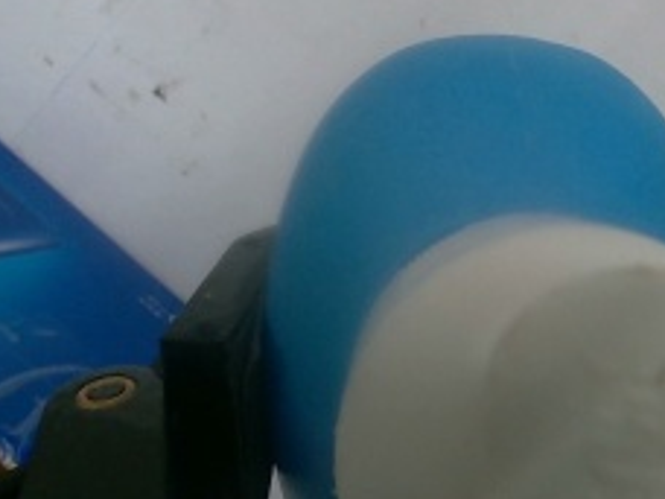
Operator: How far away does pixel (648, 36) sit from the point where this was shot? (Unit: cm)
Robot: about 31.2 cm
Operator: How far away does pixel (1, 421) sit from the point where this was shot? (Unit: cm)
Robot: about 19.3 cm
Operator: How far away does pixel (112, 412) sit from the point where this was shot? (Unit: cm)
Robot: about 7.1 cm
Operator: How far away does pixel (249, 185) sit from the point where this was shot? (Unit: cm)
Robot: about 33.8 cm
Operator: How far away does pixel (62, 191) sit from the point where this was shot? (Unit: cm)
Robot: about 34.6 cm
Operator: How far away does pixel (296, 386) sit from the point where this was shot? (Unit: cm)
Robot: about 8.1 cm
